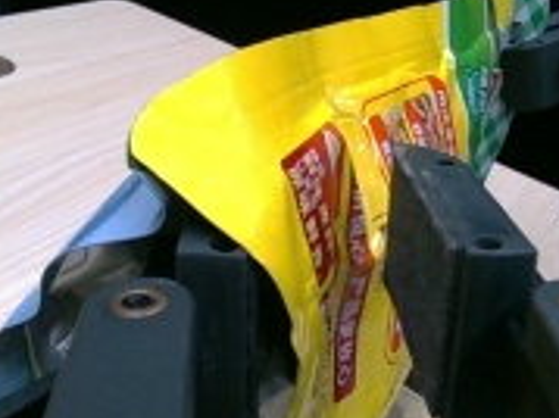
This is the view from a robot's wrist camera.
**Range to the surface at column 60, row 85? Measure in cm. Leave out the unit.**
55.5

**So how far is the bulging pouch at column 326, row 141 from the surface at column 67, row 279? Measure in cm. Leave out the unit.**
4.8

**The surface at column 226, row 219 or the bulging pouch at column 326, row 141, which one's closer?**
surface at column 226, row 219

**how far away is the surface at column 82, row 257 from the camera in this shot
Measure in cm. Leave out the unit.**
8.9

